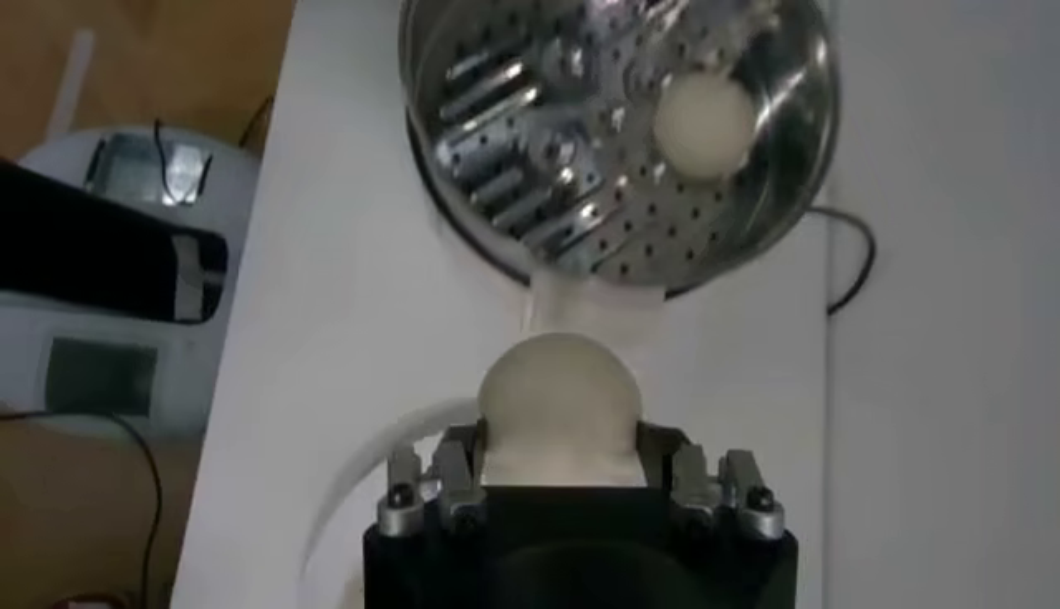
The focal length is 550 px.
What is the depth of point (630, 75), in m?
0.421
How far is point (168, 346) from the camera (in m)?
0.945
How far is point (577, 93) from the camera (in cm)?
41.3
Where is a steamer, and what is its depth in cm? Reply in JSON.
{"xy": [497, 149], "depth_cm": 39.5}
